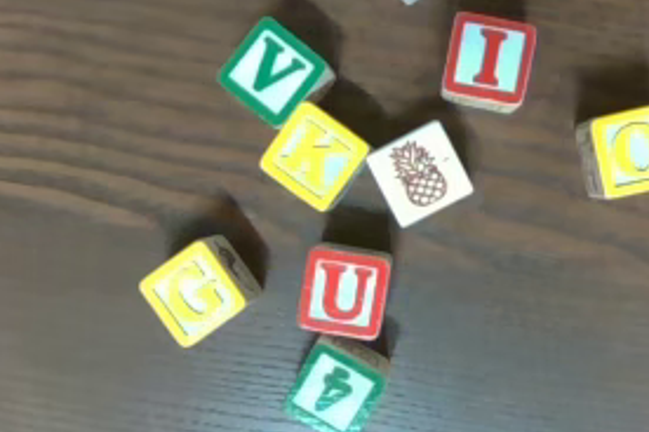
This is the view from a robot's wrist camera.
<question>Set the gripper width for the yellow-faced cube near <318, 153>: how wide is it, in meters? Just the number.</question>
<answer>0.030</answer>
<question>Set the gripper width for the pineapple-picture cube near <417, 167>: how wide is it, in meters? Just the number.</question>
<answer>0.030</answer>
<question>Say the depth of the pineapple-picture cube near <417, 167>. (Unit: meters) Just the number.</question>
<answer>0.278</answer>
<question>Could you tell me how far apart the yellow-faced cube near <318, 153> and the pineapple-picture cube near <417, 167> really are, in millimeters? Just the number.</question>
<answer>36</answer>
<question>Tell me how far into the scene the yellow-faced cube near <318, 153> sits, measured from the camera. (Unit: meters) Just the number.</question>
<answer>0.278</answer>
